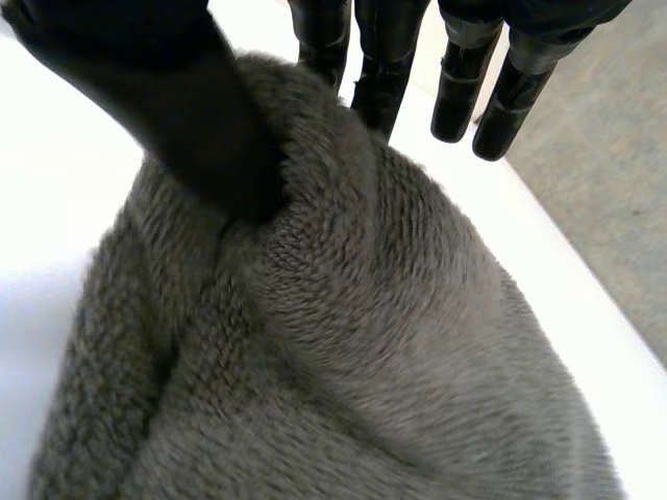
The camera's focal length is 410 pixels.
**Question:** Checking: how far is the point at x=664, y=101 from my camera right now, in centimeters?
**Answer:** ~58.4 cm.

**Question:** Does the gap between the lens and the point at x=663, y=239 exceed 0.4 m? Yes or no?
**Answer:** Yes.

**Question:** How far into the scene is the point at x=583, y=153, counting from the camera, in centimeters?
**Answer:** ~70.3 cm.

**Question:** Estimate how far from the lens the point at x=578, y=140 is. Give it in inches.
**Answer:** ~27.9 in.

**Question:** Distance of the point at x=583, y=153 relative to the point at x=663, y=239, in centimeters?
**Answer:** ~19.3 cm.

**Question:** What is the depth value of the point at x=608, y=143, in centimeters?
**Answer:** ~65.9 cm.

